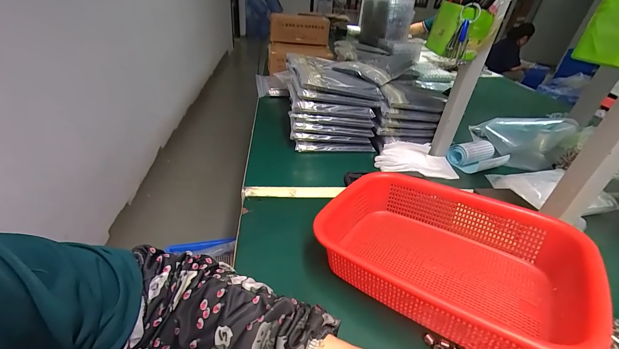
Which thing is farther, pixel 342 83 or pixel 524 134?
pixel 524 134

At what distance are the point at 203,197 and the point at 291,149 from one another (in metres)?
1.554

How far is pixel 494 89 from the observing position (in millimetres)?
1553

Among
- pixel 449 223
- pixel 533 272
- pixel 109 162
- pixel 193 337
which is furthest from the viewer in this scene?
pixel 109 162

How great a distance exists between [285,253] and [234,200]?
1.814 metres

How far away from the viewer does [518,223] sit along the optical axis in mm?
377

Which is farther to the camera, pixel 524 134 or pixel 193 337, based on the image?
pixel 524 134

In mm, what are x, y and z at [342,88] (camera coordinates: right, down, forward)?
(73, -190, 630)

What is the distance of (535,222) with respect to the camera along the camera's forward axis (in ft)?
1.193

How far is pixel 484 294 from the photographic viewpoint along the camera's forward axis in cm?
34.5

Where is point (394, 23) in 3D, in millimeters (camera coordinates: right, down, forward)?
(580, -1027, 1929)

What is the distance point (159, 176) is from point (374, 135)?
1742 mm

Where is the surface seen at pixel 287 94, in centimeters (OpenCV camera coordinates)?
(-7.7, -28.5, 100.4)

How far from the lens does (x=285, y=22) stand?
130.7 centimetres

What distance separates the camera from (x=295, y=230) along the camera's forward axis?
46.1 cm

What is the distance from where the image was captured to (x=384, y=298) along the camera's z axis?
325 mm

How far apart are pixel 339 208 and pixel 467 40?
363 mm

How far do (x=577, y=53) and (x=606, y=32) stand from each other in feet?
0.087

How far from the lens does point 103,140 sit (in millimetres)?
1409

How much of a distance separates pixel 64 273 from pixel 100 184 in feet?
5.233

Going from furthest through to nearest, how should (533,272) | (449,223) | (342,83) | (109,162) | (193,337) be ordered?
1. (109,162)
2. (342,83)
3. (449,223)
4. (533,272)
5. (193,337)

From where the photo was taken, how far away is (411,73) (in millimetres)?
755

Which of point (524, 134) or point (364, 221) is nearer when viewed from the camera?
point (364, 221)
